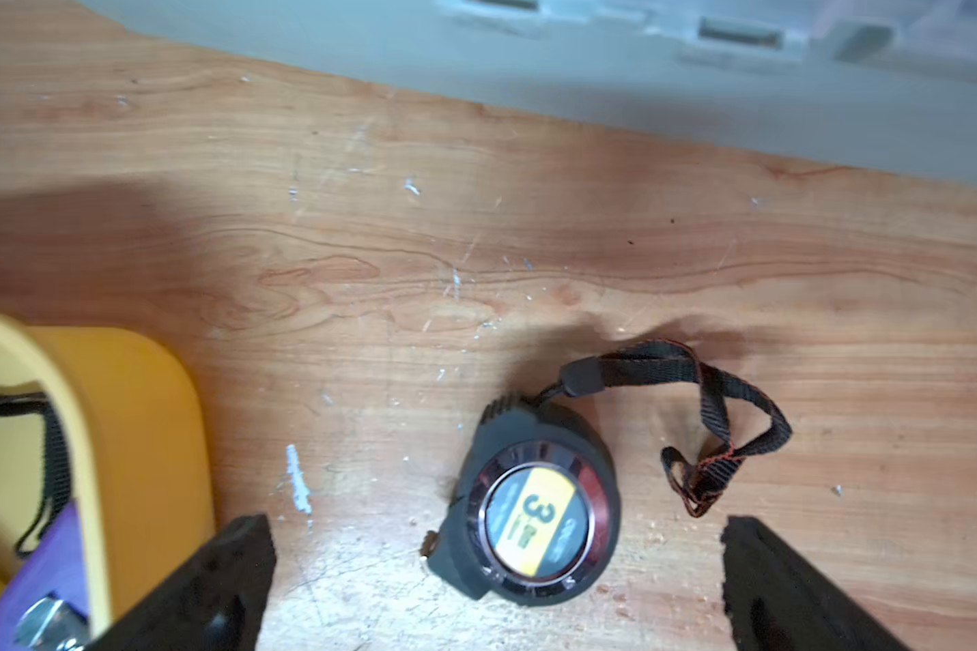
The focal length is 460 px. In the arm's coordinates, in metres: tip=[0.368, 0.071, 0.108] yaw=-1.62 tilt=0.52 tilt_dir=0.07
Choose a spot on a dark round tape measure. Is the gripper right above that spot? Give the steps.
Dark round tape measure: at (532, 509)
Going straight down, the gripper lands at: (518, 457)
Offset right in the image: about 0.005 m
Offset up in the image: about -0.016 m
Image right, in the arm's axes = (cos(yaw), sin(yaw)) = (cos(-1.62), sin(-1.62)) = (-0.049, -0.999)
Image up, in the arm's axes = (-sin(yaw), cos(yaw)) = (0.999, -0.049)
Move = offset right * image right + offset up * image up = 0.005 * (-0.049, -0.999) + (-0.016) * (0.999, -0.049) = (-0.016, -0.004) m
Target = tip + move = (0.368, 0.071) + (-0.016, -0.004) = (0.352, 0.067) m
Distance to move = sqrt((-0.016)^2 + (-0.004)^2) = 0.016 m
Lined up (within 0.02 m)? 0.016 < 0.02, so yes
